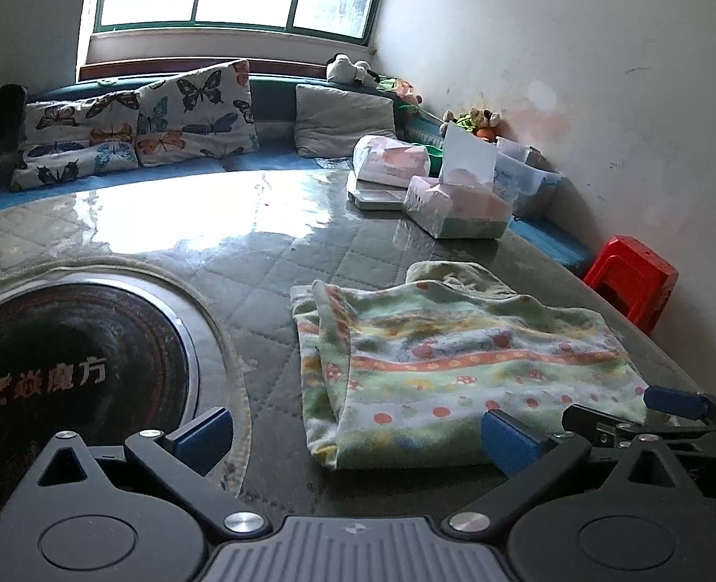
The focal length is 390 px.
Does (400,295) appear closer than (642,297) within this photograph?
Yes

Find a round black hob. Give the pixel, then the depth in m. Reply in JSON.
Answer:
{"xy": [43, 369], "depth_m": 0.198}

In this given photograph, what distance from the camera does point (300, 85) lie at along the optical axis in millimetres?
1853

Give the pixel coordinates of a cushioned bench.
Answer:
(183, 169)

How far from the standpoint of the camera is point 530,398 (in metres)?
0.230

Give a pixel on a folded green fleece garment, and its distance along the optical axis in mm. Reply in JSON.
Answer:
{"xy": [459, 363], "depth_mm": 254}

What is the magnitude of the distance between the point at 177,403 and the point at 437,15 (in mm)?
2770

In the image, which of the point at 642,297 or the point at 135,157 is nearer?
the point at 642,297

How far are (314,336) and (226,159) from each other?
1.604 meters

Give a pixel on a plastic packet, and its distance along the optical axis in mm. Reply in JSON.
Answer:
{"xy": [392, 158], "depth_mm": 592}

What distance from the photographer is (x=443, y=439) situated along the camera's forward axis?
0.628ft

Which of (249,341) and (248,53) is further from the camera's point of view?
(248,53)

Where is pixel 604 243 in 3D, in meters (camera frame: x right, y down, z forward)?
(1.140, -0.241, 1.523)

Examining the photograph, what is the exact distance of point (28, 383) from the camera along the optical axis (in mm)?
185

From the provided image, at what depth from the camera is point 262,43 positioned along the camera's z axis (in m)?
2.224

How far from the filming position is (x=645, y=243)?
134.0cm

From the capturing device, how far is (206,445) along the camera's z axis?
107 millimetres

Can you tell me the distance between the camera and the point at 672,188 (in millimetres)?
1186

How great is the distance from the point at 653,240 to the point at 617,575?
70.60 inches

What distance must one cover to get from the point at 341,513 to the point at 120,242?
326mm

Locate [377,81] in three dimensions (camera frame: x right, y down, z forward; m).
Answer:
(0.124, -1.335, 2.198)

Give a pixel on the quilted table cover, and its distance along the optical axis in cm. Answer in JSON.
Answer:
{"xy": [262, 285], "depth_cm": 32.1}
